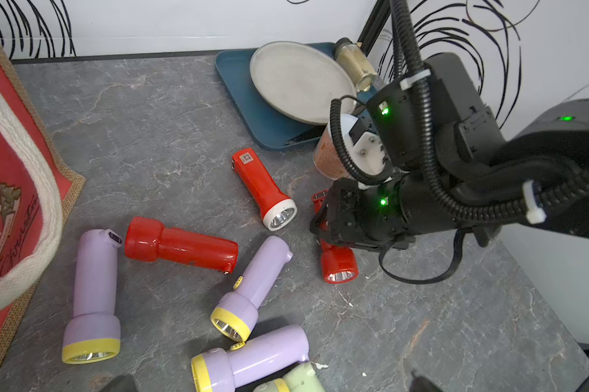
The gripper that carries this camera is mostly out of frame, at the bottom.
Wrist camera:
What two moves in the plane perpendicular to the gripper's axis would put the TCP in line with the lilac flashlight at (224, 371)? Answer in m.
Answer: 0.044 m left, 0.147 m down
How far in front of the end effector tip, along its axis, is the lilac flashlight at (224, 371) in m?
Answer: about 0.117 m
